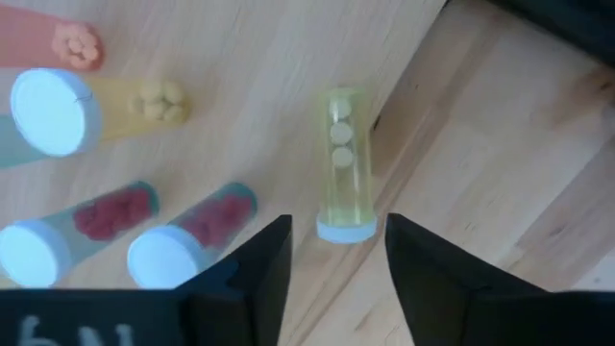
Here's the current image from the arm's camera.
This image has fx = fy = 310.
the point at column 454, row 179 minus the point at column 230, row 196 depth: 4 cm
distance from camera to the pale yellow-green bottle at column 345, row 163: 14 cm
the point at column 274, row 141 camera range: 15 cm
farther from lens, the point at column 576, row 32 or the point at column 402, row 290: the point at column 576, row 32
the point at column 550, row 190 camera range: 18 cm
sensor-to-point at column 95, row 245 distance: 14 cm
